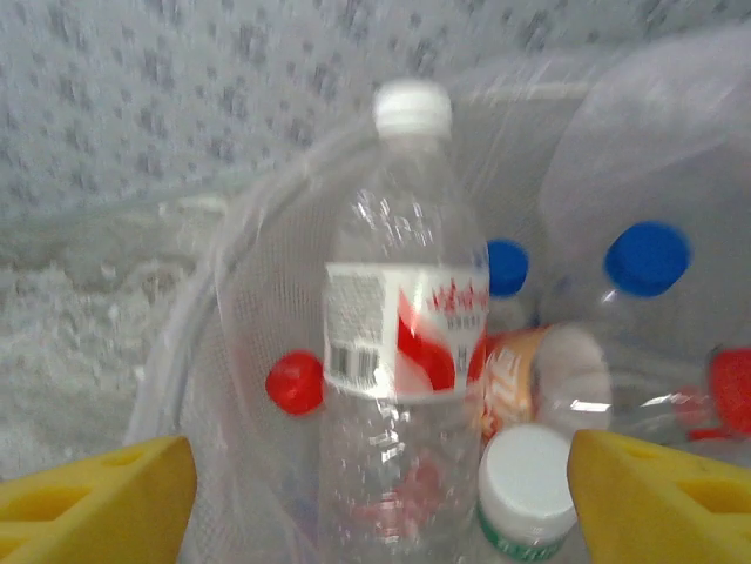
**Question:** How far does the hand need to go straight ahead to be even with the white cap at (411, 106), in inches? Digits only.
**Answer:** 5.4

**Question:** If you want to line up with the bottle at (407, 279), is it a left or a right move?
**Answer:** right

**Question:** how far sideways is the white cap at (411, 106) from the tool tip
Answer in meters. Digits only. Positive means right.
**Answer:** 0.014

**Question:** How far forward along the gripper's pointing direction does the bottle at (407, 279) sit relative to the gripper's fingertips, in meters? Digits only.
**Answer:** 0.080

